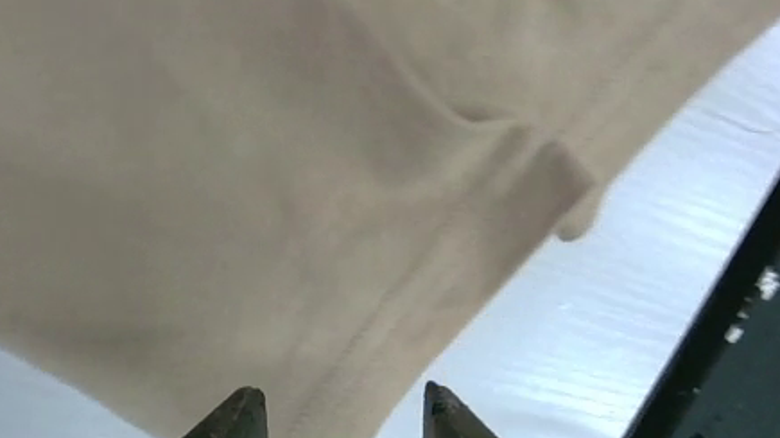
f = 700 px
[INFO] side offset from the jaws to the tan cloth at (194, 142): 3.4 cm left
